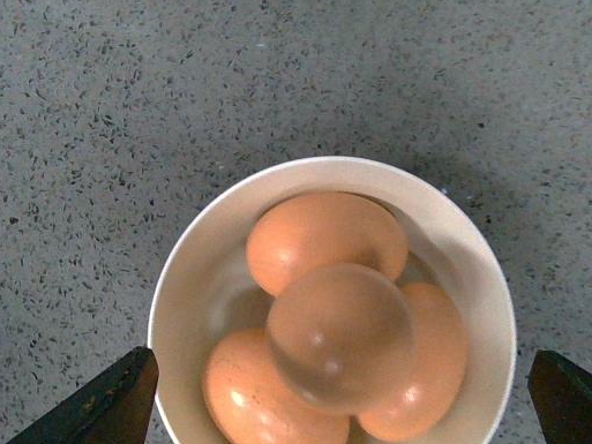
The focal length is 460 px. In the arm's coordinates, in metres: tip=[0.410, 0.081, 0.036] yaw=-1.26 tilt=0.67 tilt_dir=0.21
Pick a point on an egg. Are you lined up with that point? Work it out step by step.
Egg: at (341, 338)
Where the gripper would land if lowered straight down: (321, 355)
Offset right in the image ≈ 0.005 m
Offset up in the image ≈ 0.005 m
Image right, in the arm's axes = (cos(yaw), sin(yaw)) = (cos(-1.26), sin(-1.26)) = (0.306, -0.952)
Image up, in the arm's axes = (-sin(yaw), cos(yaw)) = (0.952, 0.306)
Move = offset right × image right + offset up × image up = 0.005 × (0.306, -0.952) + 0.005 × (0.952, 0.306) = (0.006, -0.003) m
New position = tip + move = (0.410, 0.081) + (0.006, -0.003) = (0.416, 0.078) m
Length of the move = √(0.006² + (-0.003)²) = 0.007 m
Lined up (within 0.02 m)? 0.007 < 0.02, so yes
